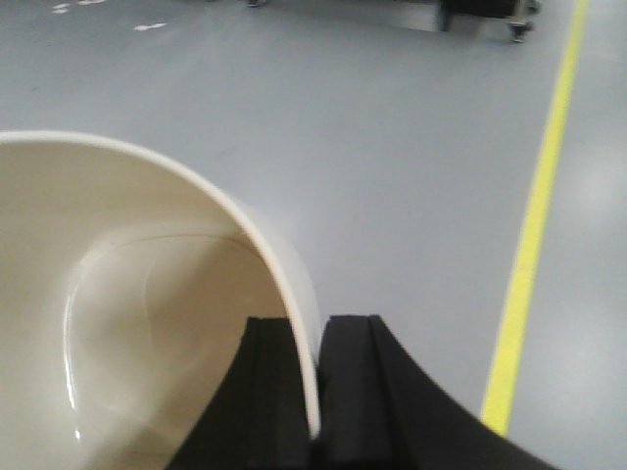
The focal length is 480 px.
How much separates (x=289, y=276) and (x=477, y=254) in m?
1.248

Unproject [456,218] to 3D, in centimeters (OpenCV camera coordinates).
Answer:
(40.9, -0.1, 138.9)

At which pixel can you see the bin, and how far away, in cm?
(147, 312), 16.4 cm

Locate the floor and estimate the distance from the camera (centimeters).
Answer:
(411,147), 171.6 centimeters

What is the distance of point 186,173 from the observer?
5.26 inches

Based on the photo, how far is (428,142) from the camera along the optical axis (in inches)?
68.20

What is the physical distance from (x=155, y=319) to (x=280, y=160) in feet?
5.244

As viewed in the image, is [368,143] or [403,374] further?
[368,143]

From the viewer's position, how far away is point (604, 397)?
1498 millimetres

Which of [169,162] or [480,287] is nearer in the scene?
[169,162]

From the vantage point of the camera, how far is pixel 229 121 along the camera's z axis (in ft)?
6.497

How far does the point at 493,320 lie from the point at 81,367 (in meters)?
1.378

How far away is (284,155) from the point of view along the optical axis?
1.751 metres

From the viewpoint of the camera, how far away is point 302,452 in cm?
7.8

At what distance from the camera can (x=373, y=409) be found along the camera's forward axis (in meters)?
0.084

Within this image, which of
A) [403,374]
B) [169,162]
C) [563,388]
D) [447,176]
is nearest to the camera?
[403,374]

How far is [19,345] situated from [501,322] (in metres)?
1.456

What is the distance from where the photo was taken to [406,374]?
0.288 ft

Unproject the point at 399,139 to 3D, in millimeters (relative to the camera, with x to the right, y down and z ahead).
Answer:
(310, -288, 1747)
